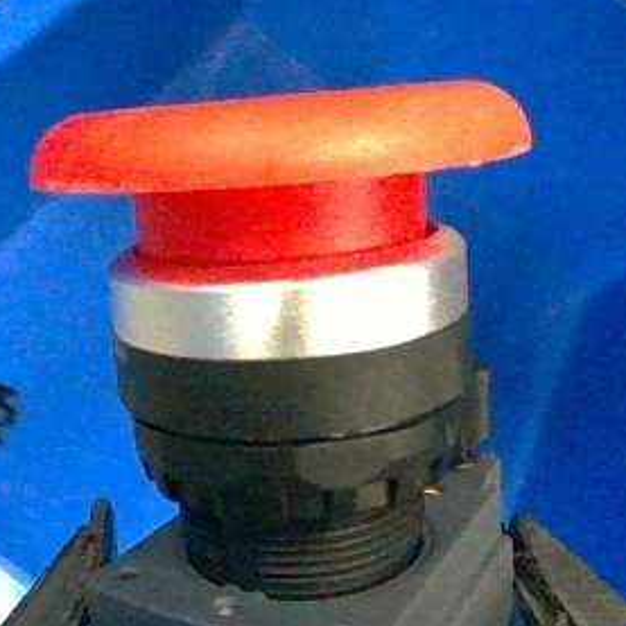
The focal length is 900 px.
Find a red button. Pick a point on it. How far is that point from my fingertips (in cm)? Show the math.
Where the fingertips would meet: at (298, 551), depth ≈ 10.0 cm
Red button: at (283, 161), depth ≈ 6.4 cm
Ahead = object depth - fingertip depth = 6.4 - 10.0 = -3.6 cm
Right of the fingertips ≈ -0.4 cm
Down from the fingertips ≈ -3.6 cm
Distance = sqrt(ahead^2 + right^2 + down^2) = sqrt((-3.6)^2 + (-0.4)^2 + (-3.6)^2) = 5.1 cm
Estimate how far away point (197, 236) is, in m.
0.071
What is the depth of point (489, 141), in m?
0.069
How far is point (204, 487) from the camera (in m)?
0.075
